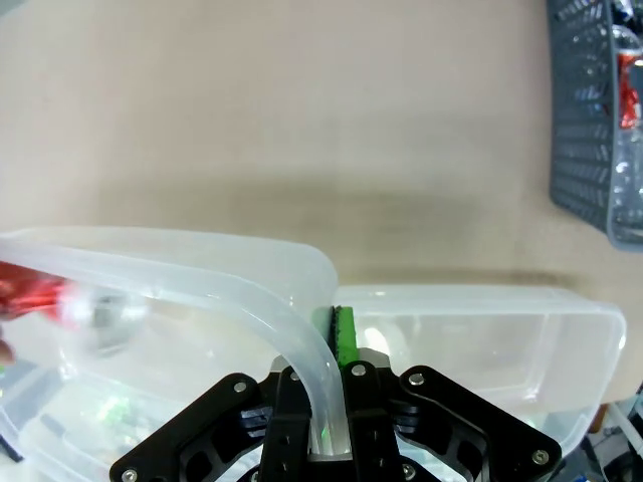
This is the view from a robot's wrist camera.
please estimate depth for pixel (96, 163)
Its depth is about 0.373m.
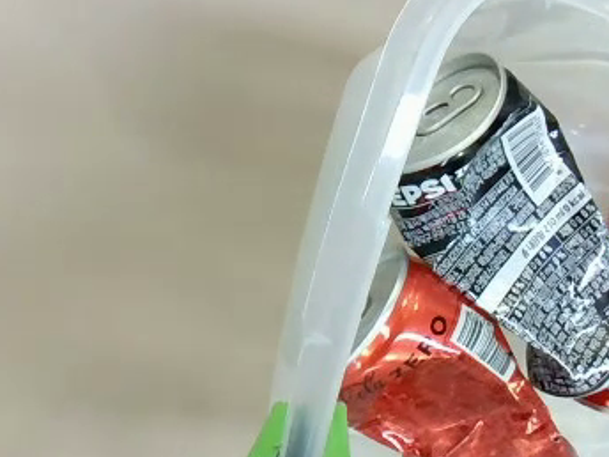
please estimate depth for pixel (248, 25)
Its depth is about 0.331m.
